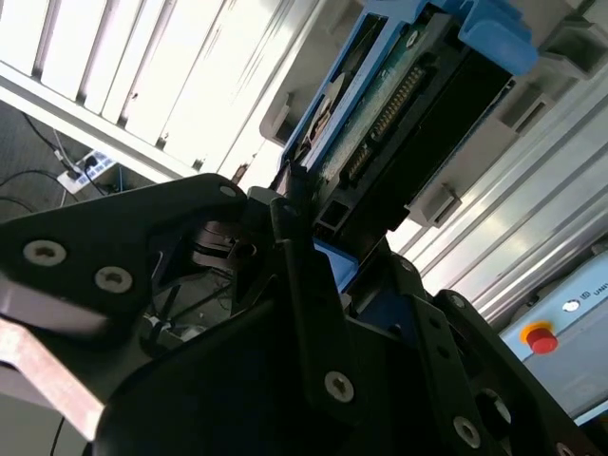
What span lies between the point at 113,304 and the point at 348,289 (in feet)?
0.281

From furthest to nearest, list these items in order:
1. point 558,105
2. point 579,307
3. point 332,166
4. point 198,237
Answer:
point 579,307, point 558,105, point 332,166, point 198,237

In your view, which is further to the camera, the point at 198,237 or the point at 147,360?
the point at 198,237

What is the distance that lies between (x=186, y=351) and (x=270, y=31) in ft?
1.021

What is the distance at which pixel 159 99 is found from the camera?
1.141 ft

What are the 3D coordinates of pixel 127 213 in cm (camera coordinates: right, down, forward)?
(-3.9, -0.3, 8.4)

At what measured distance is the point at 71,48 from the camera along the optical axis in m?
0.326

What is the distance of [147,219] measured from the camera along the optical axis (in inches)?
3.34

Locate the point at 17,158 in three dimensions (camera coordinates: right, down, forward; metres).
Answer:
(-0.981, -0.235, 1.283)

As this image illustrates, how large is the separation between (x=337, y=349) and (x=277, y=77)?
0.306 m

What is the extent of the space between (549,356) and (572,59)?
35.4 cm

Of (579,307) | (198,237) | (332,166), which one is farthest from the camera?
(579,307)

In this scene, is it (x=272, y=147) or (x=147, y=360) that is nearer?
(x=147, y=360)

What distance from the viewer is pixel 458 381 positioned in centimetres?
8.0

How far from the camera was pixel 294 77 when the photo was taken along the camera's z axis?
1.074 feet

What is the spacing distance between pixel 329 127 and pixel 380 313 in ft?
0.252

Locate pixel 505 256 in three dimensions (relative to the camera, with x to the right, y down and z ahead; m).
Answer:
(0.233, 0.035, 0.429)

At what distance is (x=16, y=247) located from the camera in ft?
0.209

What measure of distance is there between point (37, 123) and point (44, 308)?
4.807 ft

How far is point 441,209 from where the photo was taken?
0.364m

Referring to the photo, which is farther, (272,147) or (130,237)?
(272,147)

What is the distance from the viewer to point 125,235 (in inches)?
3.07

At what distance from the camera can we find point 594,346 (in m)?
0.453
